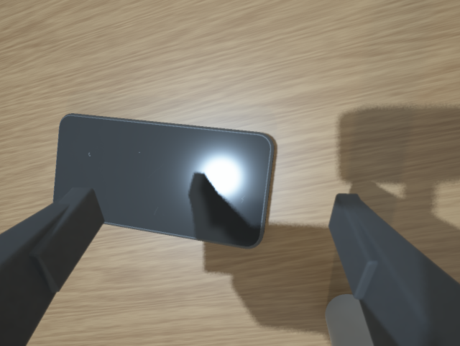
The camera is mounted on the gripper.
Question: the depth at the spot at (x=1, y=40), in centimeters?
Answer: approximately 19.8 cm

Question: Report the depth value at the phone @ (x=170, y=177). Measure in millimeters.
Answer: approximately 164 mm

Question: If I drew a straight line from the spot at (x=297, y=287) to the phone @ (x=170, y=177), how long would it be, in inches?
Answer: approximately 4.0 in

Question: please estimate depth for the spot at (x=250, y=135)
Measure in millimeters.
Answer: approximately 152 mm

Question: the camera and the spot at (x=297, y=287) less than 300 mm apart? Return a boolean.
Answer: true

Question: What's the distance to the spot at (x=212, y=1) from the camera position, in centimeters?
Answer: approximately 16.3 cm

